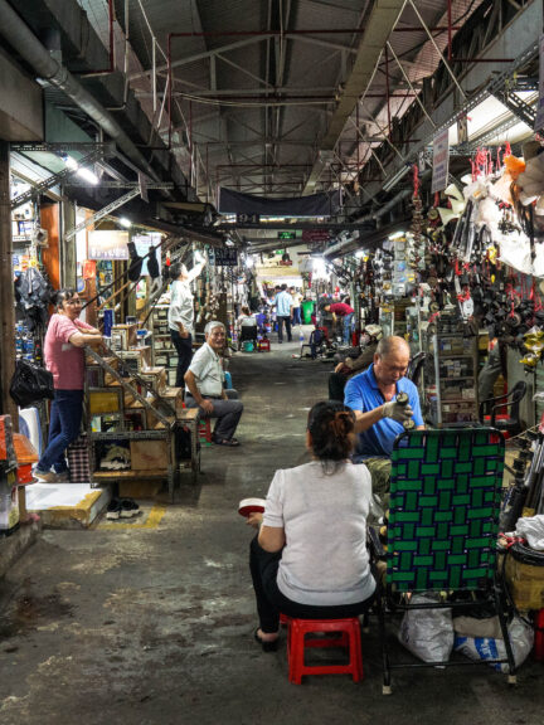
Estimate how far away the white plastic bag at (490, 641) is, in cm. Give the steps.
Endpoints: (454, 643), (533, 643)
Physical span ≈ 39.1 cm
Apparent span = 533 − 454 = 79 px
Focal length ≈ 770 px
Distance from the camera = focal length × physical span ÷ apparent span = 770 × 39.1 ÷ 79 = 381.1 cm
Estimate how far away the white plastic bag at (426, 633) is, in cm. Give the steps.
Endpoints: (425, 595), (425, 663)
Physical span ≈ 34.1 cm
Apparent span = 663 − 595 = 68 px
Distance from the camera = focal length × physical span ÷ apparent span = 770 × 34.1 ÷ 68 = 386.1 cm
